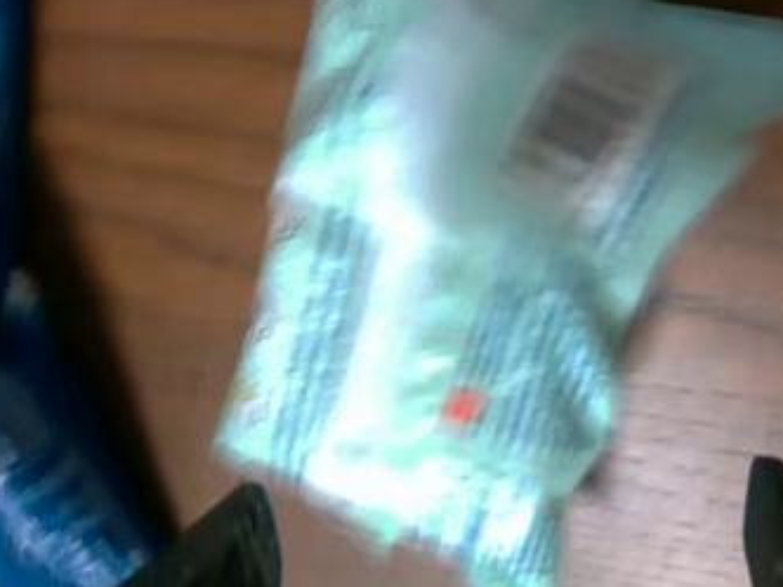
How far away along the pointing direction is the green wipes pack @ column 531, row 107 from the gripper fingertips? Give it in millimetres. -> 34 mm.
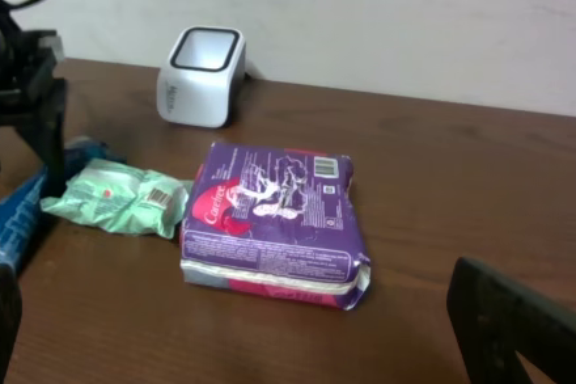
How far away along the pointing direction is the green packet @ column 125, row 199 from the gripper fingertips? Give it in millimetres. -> 218 mm.
